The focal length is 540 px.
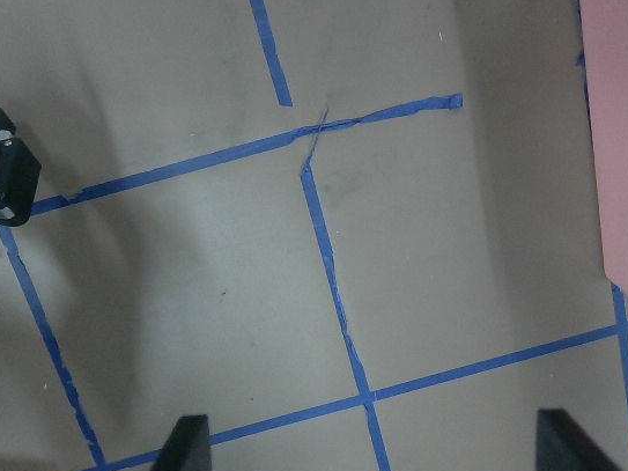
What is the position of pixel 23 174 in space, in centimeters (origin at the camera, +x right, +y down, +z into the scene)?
(-19.2, -4.1, 35.9)

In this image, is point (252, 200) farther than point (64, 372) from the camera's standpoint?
No

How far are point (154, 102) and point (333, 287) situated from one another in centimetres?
20.4

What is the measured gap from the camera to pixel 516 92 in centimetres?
41.6

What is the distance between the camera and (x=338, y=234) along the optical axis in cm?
43.9

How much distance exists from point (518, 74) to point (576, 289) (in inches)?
7.46

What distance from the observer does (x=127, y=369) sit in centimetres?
46.2

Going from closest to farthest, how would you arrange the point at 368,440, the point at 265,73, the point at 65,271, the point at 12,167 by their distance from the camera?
the point at 12,167, the point at 265,73, the point at 65,271, the point at 368,440

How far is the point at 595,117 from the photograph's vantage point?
41.0 centimetres

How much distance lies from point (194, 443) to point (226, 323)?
0.326 metres

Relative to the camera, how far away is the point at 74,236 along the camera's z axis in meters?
0.434

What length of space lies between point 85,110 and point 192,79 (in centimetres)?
8.5

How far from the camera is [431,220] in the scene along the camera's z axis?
1.439 feet

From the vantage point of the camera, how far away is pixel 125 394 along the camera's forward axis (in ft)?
1.532

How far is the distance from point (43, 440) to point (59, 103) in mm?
289

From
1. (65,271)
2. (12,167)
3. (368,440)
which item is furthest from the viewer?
(368,440)

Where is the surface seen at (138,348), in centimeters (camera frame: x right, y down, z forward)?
(-14.8, 9.6, 45.8)

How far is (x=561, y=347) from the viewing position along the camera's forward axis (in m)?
0.468

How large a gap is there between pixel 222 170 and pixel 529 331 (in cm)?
29.5

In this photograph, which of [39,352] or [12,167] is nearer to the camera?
[12,167]

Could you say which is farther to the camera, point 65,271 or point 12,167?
point 65,271

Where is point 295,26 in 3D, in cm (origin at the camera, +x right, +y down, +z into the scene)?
(-1.4, -15.7, 40.1)

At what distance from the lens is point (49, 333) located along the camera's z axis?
0.452m
